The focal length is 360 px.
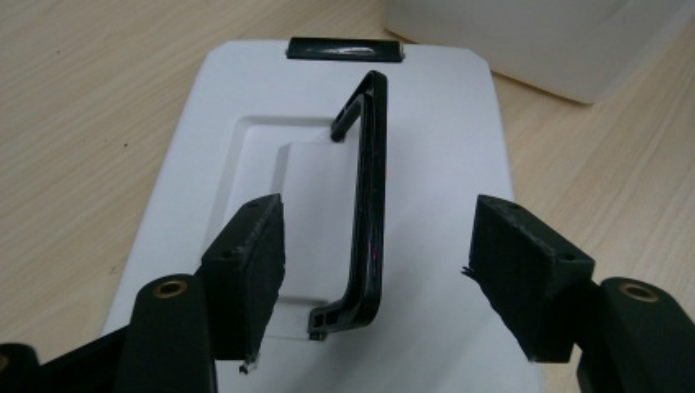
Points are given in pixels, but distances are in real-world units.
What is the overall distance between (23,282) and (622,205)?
0.32 metres

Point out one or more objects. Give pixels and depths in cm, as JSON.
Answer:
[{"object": "black handle", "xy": [371, 203], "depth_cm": 11.8}]

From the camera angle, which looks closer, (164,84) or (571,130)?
(571,130)

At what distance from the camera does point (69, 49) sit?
0.26 metres

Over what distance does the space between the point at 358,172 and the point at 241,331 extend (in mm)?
73

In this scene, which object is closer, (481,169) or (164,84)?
(481,169)

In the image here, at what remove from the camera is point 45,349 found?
16.8cm

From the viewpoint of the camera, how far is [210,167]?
18.2 centimetres

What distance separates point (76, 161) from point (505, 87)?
0.28 metres

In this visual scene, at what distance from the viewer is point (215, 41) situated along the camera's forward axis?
26.2cm

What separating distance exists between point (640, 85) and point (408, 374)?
9.37 inches

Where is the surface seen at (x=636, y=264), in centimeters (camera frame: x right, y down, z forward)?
(14.7, 3.4, 17.9)

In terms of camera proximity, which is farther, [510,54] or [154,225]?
[510,54]

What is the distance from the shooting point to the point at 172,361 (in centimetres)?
5.1

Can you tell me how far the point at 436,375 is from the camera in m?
0.14

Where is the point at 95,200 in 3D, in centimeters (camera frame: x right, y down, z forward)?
(-14.5, 0.2, 20.4)

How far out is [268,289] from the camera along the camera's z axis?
8.5 centimetres

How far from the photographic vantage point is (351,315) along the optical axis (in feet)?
0.38
